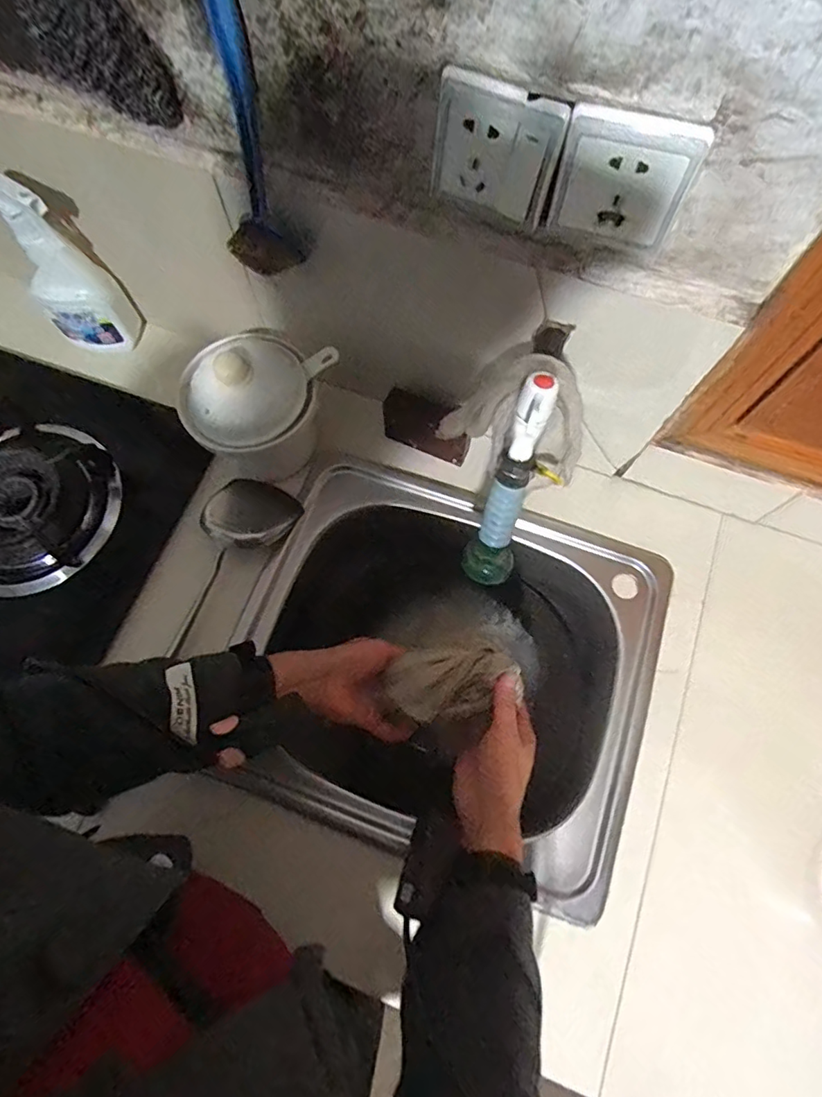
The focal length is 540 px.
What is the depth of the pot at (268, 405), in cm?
66.4
